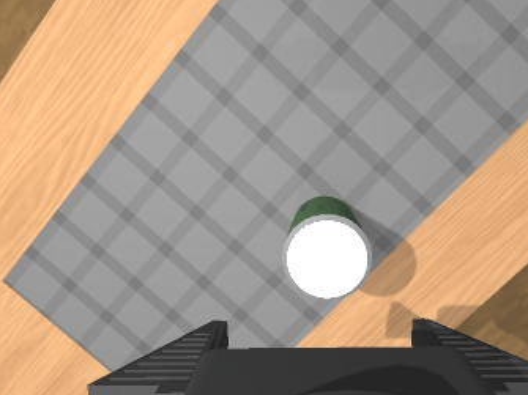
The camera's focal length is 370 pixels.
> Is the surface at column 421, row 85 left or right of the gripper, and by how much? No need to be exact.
Just about 0.11 m right.
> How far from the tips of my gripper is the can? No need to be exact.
About 0.11 m straight-line.
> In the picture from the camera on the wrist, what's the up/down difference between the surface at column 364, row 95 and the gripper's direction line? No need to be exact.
That's 0.12 m up, gripper frame.
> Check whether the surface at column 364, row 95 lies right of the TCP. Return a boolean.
true
